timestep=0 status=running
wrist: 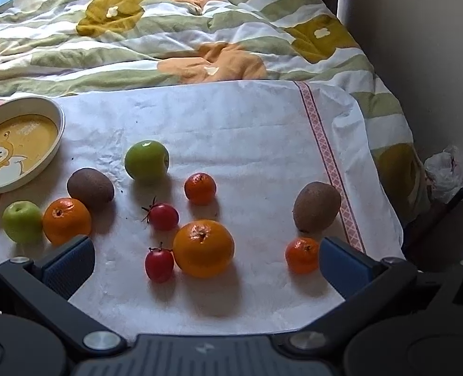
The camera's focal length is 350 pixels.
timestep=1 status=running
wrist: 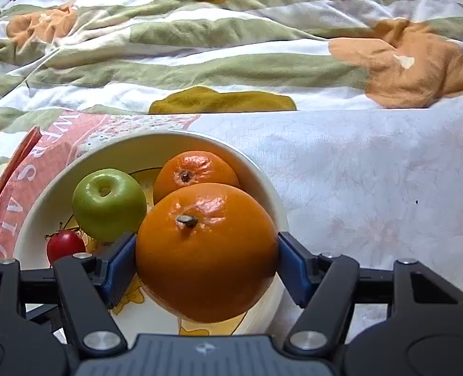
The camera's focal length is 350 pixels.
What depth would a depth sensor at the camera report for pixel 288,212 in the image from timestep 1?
25.4cm
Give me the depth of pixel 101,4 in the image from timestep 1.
81.2cm
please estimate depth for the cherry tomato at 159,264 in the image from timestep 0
35.1cm
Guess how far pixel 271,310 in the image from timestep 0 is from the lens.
34.3cm
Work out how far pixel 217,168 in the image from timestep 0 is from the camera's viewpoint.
45.7cm
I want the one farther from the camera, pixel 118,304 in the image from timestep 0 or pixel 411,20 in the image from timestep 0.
Pixel 411,20 in the image from timestep 0
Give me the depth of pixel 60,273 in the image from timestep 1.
8.6cm
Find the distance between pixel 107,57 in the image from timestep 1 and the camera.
70.7cm
